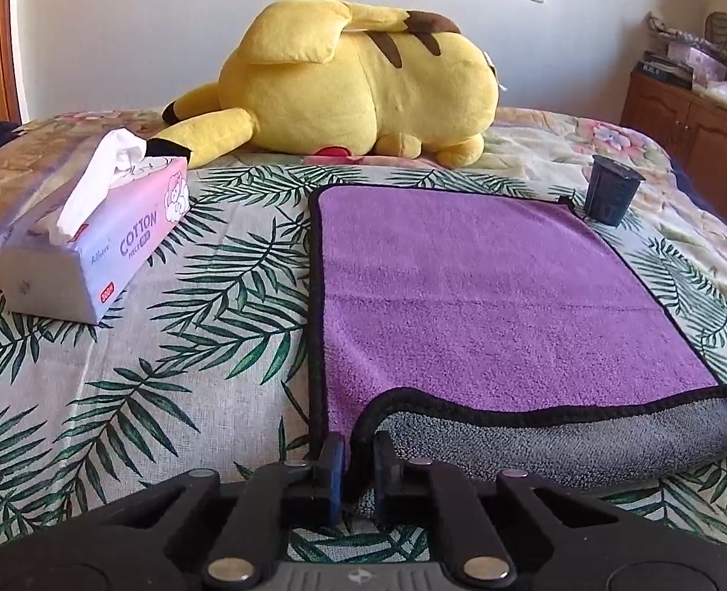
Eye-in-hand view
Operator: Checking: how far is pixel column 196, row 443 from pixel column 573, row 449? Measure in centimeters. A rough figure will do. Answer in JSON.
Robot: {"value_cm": 17}
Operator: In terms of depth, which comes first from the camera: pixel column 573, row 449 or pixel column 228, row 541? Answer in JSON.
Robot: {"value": "pixel column 228, row 541"}
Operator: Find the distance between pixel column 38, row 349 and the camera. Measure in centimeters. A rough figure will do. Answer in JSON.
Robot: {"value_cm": 20}
